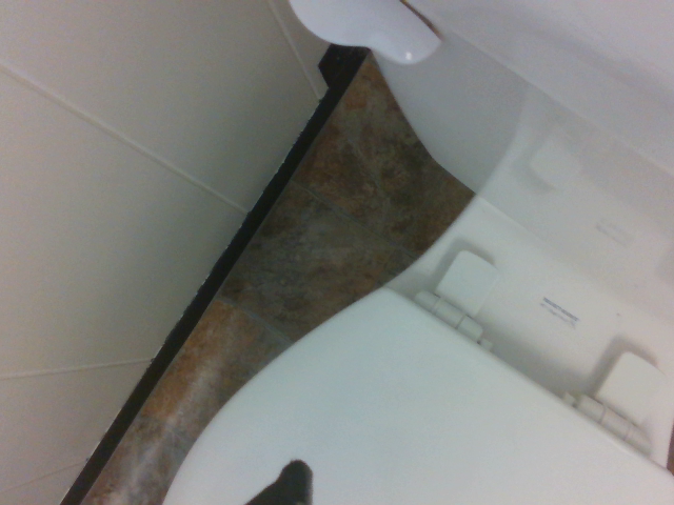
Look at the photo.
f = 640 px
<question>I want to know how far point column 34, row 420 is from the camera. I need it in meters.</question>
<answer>0.625 meters.</answer>
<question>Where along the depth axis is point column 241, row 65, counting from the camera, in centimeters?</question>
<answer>59.0 centimeters.</answer>
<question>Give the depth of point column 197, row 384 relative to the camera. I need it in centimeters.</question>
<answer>87.2 centimeters.</answer>
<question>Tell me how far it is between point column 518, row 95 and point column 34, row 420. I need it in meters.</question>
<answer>0.570 meters.</answer>
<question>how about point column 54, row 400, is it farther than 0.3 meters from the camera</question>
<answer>Yep.</answer>
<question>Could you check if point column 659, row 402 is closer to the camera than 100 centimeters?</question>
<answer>Yep.</answer>
